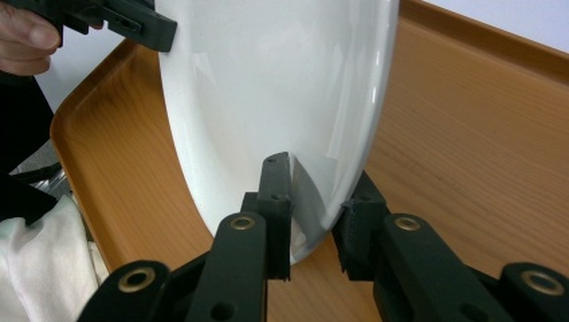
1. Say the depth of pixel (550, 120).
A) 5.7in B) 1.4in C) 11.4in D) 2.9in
A) 5.7in
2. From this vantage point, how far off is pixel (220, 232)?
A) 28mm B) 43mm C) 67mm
C) 67mm
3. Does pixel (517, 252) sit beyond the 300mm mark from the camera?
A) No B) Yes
A) No
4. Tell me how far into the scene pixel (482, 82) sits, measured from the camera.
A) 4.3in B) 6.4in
B) 6.4in
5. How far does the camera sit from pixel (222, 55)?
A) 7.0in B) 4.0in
A) 7.0in
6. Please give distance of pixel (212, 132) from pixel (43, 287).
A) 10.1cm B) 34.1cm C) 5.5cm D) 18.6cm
D) 18.6cm
